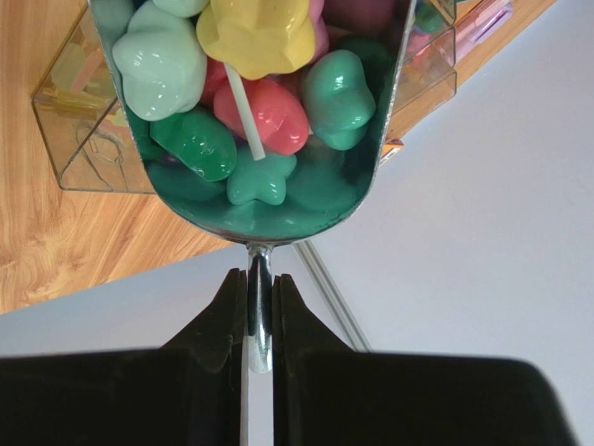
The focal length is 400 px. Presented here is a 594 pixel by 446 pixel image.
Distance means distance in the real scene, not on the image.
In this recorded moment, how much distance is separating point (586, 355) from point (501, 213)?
8.74 inches

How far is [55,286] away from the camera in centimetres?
50.3

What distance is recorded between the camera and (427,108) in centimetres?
62.6

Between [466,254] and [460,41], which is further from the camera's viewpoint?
[466,254]

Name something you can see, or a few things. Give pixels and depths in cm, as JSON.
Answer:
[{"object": "scoop", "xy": [310, 199], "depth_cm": 11.6}]

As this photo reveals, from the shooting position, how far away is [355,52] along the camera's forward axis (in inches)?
3.94

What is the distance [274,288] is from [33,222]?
1.119 feet

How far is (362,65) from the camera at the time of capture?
10.1 centimetres

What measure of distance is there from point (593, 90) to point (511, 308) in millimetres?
322

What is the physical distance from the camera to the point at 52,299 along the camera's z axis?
54.6 centimetres

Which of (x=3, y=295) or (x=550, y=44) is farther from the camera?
(x=550, y=44)

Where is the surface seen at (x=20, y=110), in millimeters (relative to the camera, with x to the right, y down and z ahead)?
(-175, -71, 236)

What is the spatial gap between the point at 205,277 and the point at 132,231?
0.928 ft

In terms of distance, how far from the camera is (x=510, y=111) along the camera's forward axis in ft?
1.980

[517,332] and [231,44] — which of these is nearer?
[231,44]

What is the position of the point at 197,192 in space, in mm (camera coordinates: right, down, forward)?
(-29, -9, 115)

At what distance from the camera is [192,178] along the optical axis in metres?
0.114

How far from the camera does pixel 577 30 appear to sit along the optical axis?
1.779 feet
